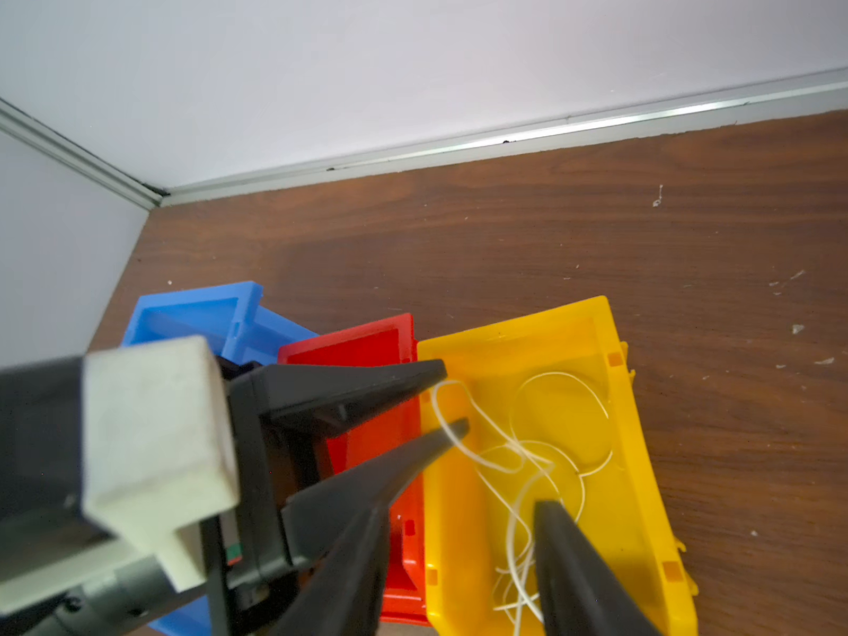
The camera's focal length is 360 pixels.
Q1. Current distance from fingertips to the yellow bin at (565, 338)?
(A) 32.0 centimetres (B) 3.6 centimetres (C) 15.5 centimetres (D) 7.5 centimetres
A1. (C) 15.5 centimetres

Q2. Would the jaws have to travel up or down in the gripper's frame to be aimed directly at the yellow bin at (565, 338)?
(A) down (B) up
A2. (A) down

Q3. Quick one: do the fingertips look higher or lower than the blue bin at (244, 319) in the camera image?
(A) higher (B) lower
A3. (B) lower

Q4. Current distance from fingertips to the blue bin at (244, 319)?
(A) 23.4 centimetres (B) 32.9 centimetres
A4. (A) 23.4 centimetres

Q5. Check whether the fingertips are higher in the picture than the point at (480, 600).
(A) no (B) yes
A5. (B) yes

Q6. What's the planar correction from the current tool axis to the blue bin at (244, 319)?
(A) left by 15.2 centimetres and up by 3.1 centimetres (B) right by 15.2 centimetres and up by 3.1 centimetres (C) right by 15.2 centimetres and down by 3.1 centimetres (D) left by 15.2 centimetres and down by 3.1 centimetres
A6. (D) left by 15.2 centimetres and down by 3.1 centimetres

